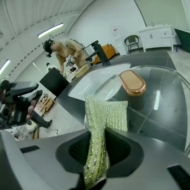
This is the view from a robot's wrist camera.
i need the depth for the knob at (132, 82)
About 10 cm
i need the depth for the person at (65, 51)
About 104 cm
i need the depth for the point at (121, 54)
About 252 cm
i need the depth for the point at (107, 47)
About 275 cm
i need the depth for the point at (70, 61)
About 104 cm
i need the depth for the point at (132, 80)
About 11 cm
